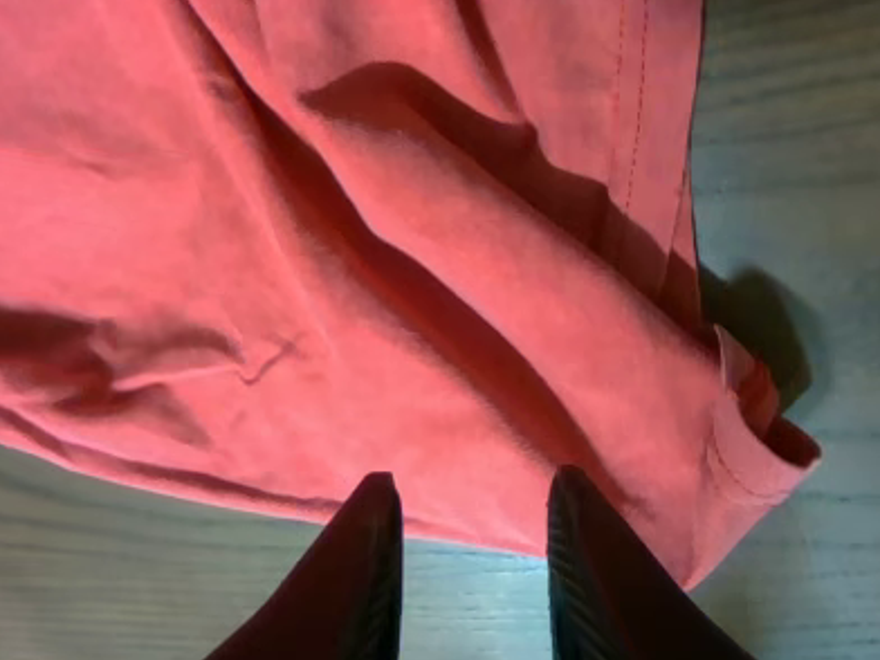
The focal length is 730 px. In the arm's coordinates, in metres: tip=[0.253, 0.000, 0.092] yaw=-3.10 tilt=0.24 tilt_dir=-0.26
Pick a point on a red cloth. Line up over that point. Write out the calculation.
Red cloth: at (223, 185)
Spot straight below the gripper: (559, 270)
Error right in the image: about -0.100 m
Error up in the image: about 0.012 m
Image right, in the arm's axes = (cos(yaw), sin(yaw)) = (cos(-3.10), sin(-3.10)) = (-0.999, -0.042)
Image up, in the arm's axes = (-sin(yaw), cos(yaw)) = (0.042, -0.999)
Move = error right * image right + error up * image up = -0.100 * (-0.999, -0.042) + 0.012 * (0.042, -0.999) = (0.100, -0.008) m
Target = tip + move = (0.253, 0.000) + (0.100, -0.008) = (0.353, -0.008) m
Length of the move = sqrt(0.100^2 + (-0.008)^2) = 0.100 m
Lined up already (within 0.02 m)? 0.100 >= 0.02, so no
